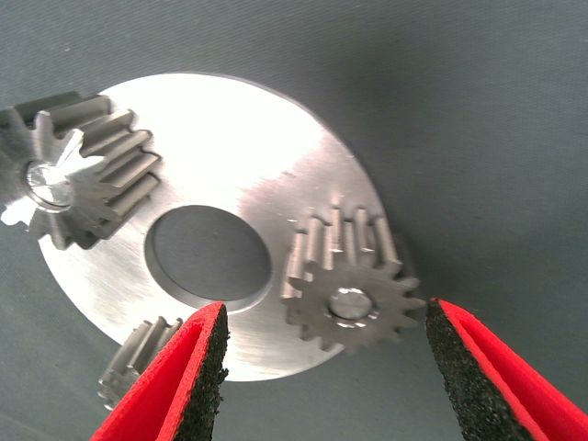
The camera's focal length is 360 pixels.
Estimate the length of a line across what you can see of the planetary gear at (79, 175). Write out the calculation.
True span ~ 4.3 cm
Endpoints: (79, 96), (79, 245)
Span in pixels = 245 - 96 = 149 px
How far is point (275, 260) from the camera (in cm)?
13.7
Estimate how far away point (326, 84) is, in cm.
10.8
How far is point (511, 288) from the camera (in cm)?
14.0
